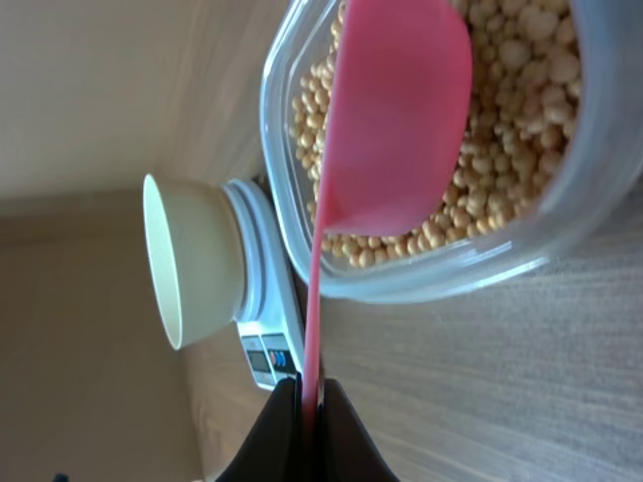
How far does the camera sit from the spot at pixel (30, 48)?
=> 557 millimetres
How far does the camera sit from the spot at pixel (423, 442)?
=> 257 millimetres
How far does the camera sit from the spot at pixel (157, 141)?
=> 917 millimetres
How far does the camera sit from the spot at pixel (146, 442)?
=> 1061 millimetres
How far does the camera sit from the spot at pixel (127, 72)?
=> 660 millimetres
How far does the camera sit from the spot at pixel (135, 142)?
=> 889 millimetres
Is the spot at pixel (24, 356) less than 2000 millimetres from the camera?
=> Yes
